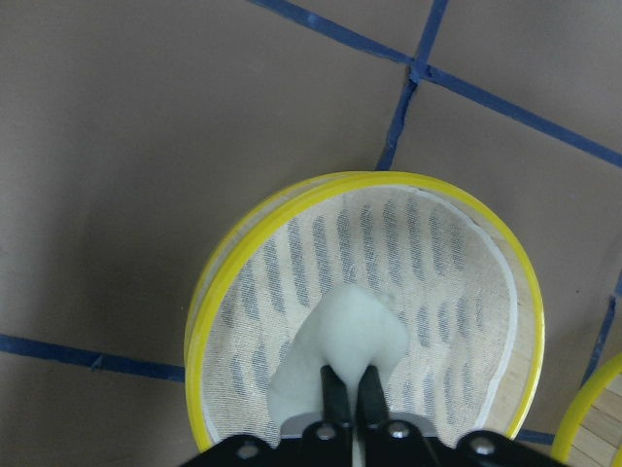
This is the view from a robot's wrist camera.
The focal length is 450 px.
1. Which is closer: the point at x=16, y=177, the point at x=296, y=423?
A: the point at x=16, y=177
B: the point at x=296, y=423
B
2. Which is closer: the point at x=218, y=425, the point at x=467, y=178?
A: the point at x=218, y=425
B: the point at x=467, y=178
A
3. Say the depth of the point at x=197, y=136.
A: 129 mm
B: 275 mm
B
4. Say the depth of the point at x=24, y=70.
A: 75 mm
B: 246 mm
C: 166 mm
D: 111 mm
B
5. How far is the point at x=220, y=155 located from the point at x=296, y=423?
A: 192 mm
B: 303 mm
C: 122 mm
A
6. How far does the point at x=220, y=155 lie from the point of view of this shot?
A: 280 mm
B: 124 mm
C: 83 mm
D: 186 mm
A
